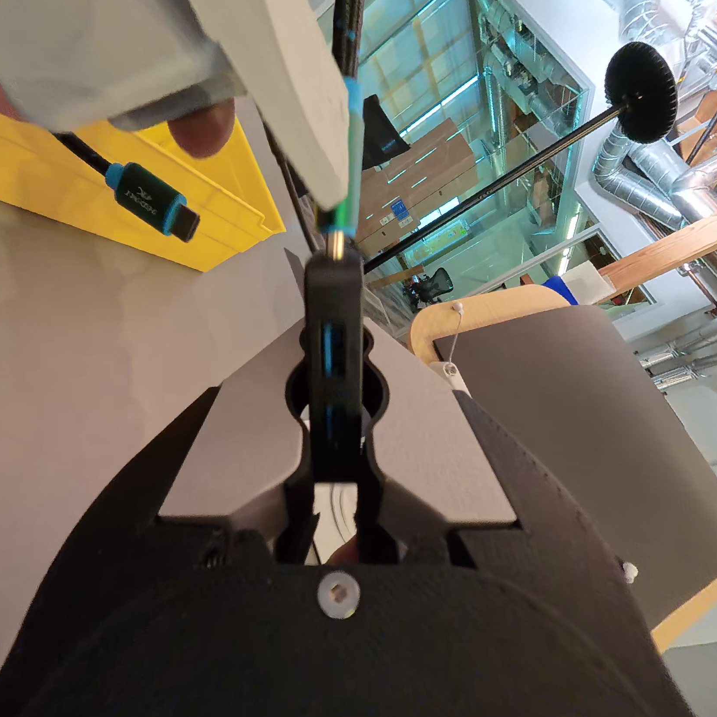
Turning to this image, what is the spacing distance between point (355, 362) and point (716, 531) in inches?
18.99

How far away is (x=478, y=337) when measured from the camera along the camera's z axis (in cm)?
37.1

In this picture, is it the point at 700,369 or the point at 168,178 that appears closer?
the point at 168,178

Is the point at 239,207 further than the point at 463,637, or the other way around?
the point at 239,207

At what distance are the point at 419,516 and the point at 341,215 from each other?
6.7 cm

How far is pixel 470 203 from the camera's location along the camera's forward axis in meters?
1.765

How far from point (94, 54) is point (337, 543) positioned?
38.0cm

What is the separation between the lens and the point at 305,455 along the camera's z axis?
0.075 metres

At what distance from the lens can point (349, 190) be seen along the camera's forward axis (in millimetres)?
81

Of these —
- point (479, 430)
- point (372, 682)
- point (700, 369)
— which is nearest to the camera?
point (372, 682)

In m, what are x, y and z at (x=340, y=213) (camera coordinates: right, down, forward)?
(-0.004, -0.034, 0.082)

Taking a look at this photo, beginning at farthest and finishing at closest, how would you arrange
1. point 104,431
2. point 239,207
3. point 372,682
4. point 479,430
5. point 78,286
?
point 239,207 > point 78,286 > point 104,431 > point 479,430 > point 372,682

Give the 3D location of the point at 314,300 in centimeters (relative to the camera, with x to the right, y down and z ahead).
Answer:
(-1.1, -1.4, 8.2)

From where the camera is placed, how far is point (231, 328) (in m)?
0.367

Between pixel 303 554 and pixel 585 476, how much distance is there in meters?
0.267

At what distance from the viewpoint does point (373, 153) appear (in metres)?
1.112

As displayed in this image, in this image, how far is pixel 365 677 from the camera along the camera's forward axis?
4.3cm

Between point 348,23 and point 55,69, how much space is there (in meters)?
0.061

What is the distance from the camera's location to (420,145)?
374.3 cm

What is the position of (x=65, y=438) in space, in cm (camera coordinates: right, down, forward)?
(-16.3, 4.4, 18.6)

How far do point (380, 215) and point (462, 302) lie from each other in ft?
12.076

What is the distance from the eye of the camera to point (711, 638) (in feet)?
11.194

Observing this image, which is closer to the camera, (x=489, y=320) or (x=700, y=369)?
(x=489, y=320)
